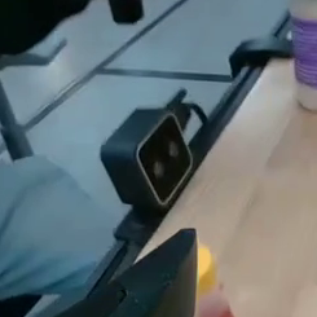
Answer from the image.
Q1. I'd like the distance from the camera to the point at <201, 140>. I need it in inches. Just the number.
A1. 12.1

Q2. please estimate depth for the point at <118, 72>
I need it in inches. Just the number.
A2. 93.5

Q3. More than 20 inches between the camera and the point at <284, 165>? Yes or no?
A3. no

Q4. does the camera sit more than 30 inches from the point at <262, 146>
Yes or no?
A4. no

